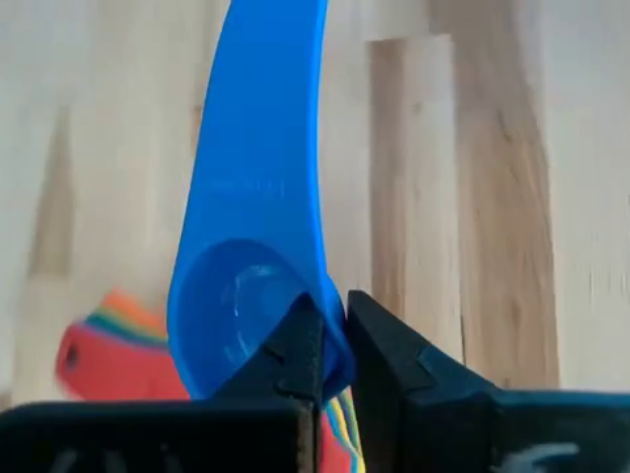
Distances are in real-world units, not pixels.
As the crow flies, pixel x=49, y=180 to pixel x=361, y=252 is 203 mm.
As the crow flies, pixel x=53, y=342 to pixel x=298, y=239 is 226 mm.
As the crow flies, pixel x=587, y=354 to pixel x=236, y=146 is 195 mm.
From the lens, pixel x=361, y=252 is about 227 mm away.
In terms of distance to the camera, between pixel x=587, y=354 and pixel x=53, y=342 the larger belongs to pixel x=53, y=342.
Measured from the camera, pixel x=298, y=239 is 101 mm away.
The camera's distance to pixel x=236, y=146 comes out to 107 mm.
